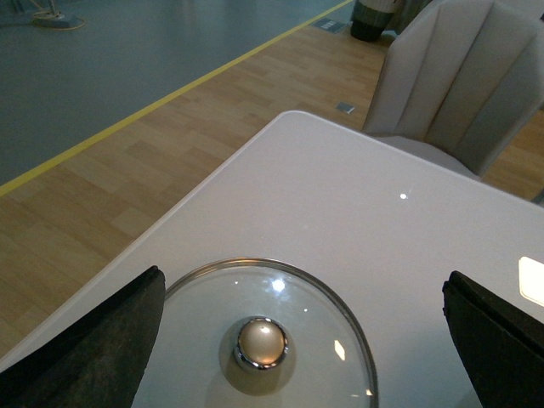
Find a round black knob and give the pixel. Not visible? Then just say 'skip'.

skip

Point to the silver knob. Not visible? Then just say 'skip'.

[260, 342]

